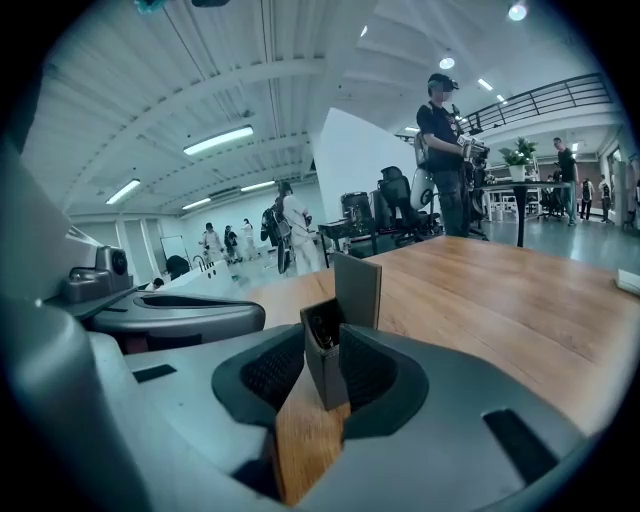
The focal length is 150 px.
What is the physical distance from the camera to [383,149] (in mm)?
3477

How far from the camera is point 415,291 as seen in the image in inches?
12.36

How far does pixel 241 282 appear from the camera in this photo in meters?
3.118

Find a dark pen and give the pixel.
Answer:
(320, 327)

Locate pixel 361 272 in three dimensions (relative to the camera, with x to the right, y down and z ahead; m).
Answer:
(0.037, 0.019, 0.134)

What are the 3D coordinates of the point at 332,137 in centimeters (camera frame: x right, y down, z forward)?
(26.9, -263.0, 295.8)

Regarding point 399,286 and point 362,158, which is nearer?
point 399,286

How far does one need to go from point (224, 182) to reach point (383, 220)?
4574 mm

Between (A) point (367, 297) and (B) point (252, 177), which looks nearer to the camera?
(A) point (367, 297)

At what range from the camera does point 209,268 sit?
2323mm

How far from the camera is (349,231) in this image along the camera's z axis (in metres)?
1.541

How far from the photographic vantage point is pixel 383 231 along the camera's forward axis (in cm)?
324.5

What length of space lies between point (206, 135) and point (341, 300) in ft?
10.781

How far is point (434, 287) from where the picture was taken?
303mm

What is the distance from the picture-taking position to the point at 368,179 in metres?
3.363

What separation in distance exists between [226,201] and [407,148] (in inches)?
236.08

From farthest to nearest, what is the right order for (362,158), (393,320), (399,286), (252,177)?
(252,177) → (362,158) → (399,286) → (393,320)

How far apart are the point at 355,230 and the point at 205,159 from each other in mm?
3529
